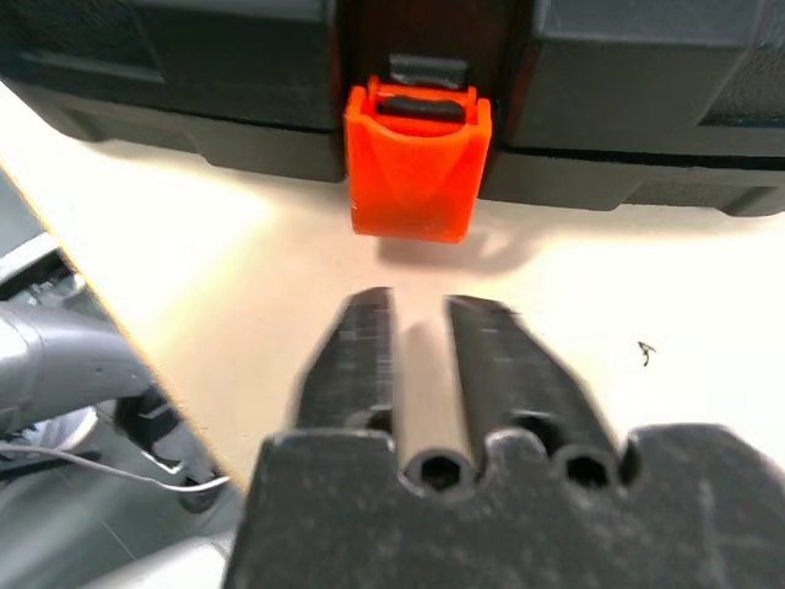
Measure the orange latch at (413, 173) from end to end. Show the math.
Actual span ≈ 3.1 cm
Opposite edges: (407, 237), (422, 89)
Apparent span = √((422 - 407)² + (237 - 89)²) = 149 px
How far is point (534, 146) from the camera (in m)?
0.101
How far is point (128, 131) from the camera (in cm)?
12.9
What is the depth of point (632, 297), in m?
0.127
